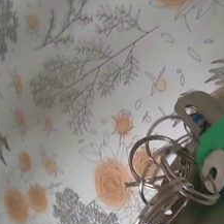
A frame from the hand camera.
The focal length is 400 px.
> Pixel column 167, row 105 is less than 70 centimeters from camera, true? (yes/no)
Yes.
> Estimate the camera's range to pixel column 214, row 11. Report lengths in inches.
10.4 inches.
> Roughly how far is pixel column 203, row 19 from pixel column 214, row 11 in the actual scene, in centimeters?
0.9 centimeters.
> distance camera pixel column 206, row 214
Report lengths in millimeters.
277 millimeters.
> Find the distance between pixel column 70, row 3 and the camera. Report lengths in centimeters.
34.8 centimeters.
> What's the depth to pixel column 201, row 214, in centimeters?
27.9 centimeters.
